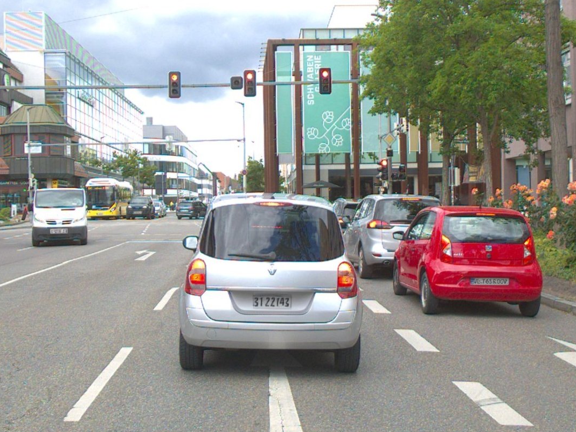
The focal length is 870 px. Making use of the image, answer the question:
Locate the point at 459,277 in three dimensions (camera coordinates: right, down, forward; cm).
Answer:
(232, 79, 1182)

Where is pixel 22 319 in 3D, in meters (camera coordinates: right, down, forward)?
(-3.31, 1.23, 10.81)

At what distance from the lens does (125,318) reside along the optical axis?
36.4 ft

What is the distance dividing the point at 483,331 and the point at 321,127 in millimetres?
55780

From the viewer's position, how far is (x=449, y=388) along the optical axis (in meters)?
7.23

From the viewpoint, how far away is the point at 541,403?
22.7 feet

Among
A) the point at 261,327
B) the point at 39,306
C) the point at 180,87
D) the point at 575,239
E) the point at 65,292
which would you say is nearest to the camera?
the point at 261,327

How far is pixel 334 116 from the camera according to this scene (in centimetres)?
6579

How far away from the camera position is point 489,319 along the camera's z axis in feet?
37.9

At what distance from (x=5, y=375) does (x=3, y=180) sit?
69.3 metres

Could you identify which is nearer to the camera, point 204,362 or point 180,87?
point 204,362

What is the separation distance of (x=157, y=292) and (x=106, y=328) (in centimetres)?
389

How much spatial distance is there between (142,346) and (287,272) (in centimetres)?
225

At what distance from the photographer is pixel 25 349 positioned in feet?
28.7

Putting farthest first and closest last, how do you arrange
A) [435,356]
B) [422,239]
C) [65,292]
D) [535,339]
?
[65,292]
[422,239]
[535,339]
[435,356]

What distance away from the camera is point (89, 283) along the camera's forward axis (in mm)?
15505

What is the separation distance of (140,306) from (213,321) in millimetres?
5058

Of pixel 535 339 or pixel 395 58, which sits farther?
pixel 395 58

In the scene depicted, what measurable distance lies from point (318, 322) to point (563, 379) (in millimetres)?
2248

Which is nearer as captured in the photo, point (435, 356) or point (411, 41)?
point (435, 356)

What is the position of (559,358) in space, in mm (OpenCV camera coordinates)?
(2711, 1357, 8784)

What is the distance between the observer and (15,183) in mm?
73243

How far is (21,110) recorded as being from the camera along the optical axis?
73.4 metres
